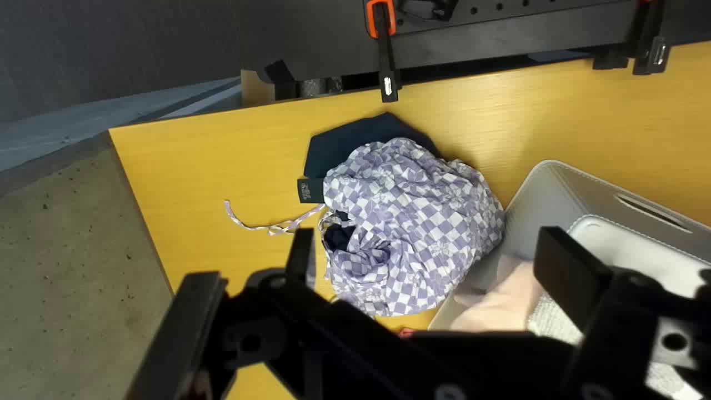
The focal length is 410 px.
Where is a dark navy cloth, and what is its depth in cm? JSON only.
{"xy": [349, 139], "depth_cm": 60.2}
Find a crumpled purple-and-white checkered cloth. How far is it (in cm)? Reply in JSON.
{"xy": [416, 216], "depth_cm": 53.8}
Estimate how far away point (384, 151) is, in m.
0.574
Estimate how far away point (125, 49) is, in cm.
133.6
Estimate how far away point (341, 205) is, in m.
0.565
